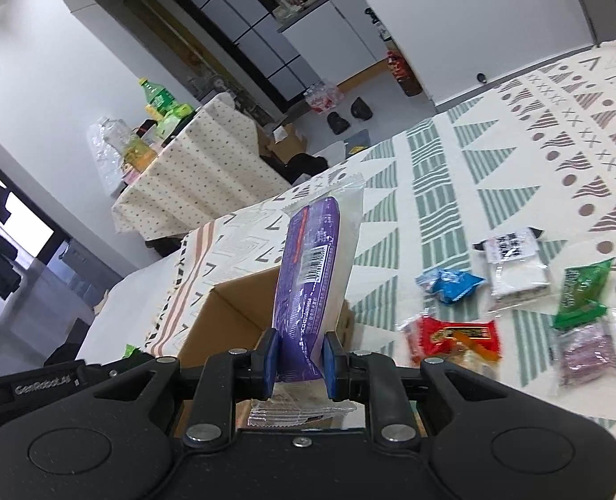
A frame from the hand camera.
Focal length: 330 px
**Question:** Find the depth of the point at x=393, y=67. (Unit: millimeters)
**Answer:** 1608 mm

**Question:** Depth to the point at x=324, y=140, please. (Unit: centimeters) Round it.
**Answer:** 209 cm

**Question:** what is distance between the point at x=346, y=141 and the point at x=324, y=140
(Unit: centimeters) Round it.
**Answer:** 27 cm

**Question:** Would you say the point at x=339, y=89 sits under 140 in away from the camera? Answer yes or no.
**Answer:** yes

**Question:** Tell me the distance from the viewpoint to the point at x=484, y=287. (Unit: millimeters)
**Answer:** 270 mm

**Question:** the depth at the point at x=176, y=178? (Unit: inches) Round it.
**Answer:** 35 in

